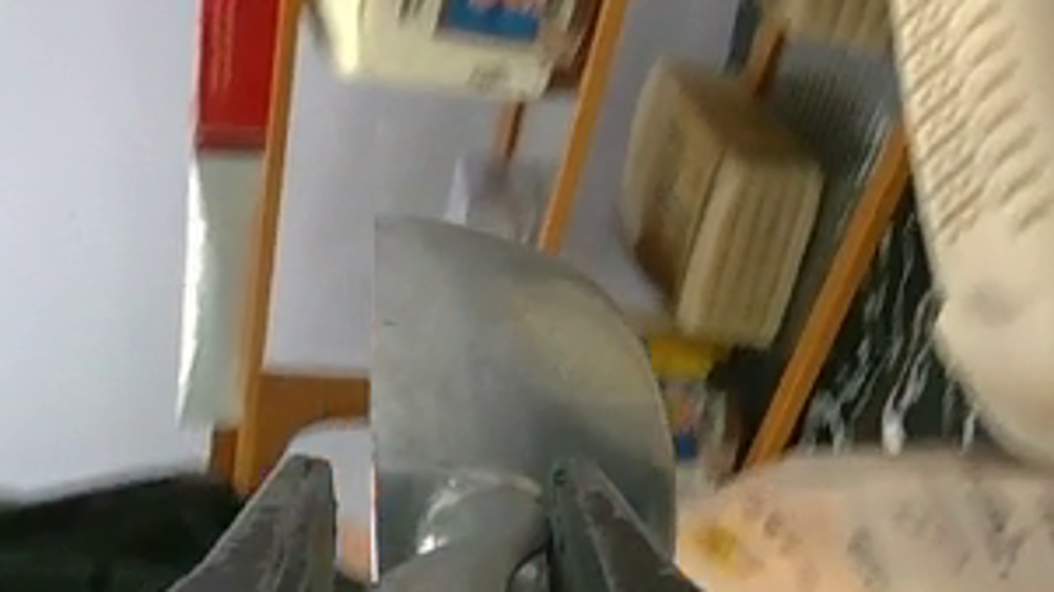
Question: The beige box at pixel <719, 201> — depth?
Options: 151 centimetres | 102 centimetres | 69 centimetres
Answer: 69 centimetres

